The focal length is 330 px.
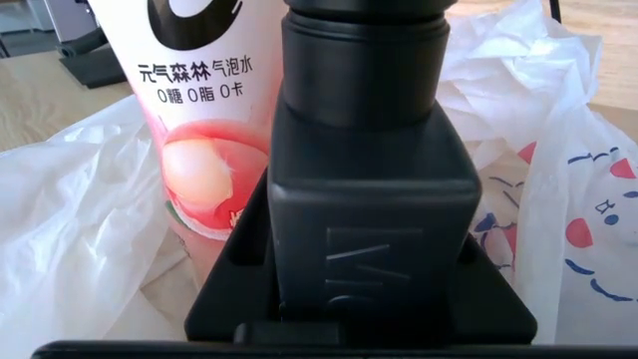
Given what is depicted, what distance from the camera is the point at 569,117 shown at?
165mm

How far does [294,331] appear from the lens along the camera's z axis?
61 millimetres

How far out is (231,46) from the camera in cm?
9.2

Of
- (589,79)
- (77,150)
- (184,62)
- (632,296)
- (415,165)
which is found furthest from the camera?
(589,79)

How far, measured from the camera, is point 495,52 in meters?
0.191

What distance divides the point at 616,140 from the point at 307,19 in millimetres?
177

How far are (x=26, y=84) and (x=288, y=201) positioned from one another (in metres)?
0.635

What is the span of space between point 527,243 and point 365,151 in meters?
0.099

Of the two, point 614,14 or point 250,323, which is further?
point 614,14

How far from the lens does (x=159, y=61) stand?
94mm

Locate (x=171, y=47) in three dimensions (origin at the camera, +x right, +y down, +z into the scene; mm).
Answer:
(-41, -38, 91)

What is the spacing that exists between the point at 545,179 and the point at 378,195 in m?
0.134

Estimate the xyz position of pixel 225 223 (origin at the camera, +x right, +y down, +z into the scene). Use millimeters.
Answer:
(-34, 16, 122)

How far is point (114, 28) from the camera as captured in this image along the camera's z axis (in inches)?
3.60

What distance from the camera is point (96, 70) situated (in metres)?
0.495

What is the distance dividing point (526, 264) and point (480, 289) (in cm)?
5.8

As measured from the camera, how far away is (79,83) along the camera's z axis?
1.568 ft

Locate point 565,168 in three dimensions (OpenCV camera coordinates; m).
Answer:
(0.118, -0.006, 0.151)

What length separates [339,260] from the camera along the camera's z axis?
0.214 ft

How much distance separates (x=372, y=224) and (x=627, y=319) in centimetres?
11.5

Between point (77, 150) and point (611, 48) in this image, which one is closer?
point (77, 150)

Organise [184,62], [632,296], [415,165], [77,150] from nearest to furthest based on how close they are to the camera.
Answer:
[415,165] → [184,62] → [632,296] → [77,150]
